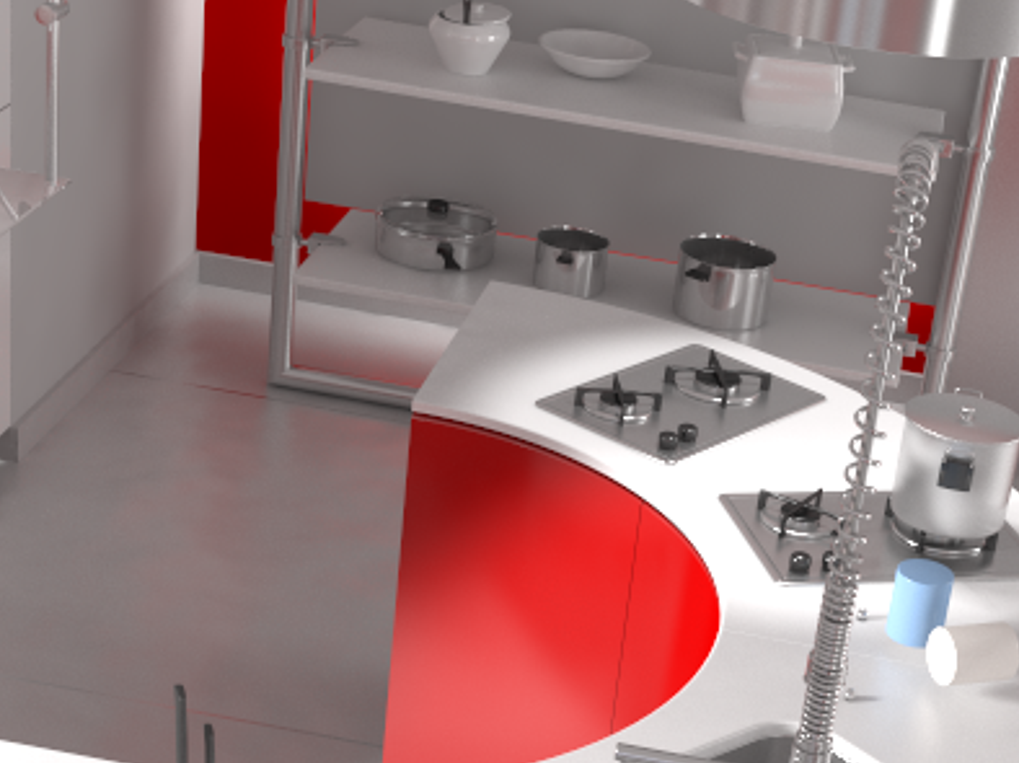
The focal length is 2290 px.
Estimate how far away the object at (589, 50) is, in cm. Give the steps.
Opposite edges: (540, 45), (648, 57)
Physical size ≈ 26.3 cm
Apparent size = √((648 − 540)² + (57 − 45)²) = 109 px
Distance from the camera = focal length × physical size / apparent size = 2290 × 26.3 / 109 = 552.5 cm
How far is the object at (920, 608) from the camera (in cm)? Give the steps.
Opposite edges: (927, 559), (910, 647)
Physical size ≈ 12.6 cm
Apparent size = √((927 − 910)² + (647 − 559)²) = 90 px
Distance from the camera = focal length × physical size / apparent size = 2290 × 12.6 / 90 = 320.6 cm
